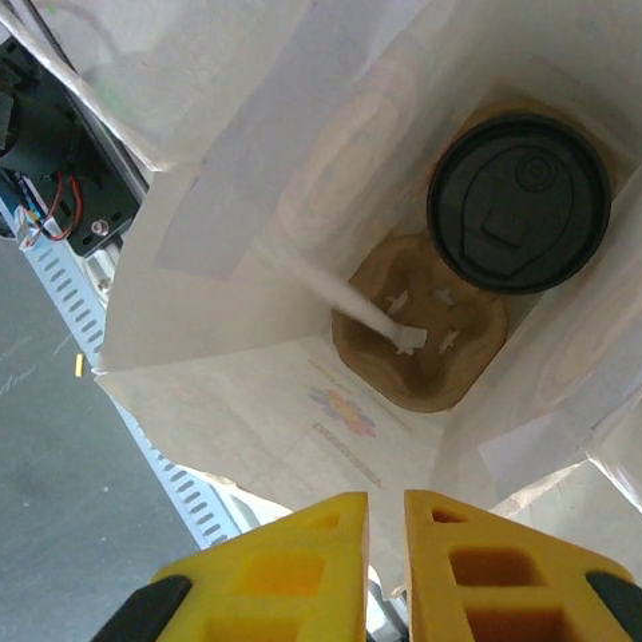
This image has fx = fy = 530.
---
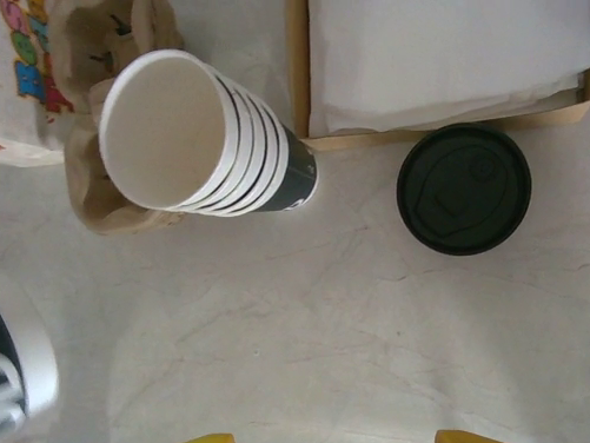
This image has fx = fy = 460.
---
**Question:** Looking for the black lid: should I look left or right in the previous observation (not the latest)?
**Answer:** right

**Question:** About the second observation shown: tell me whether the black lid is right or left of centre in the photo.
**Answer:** right

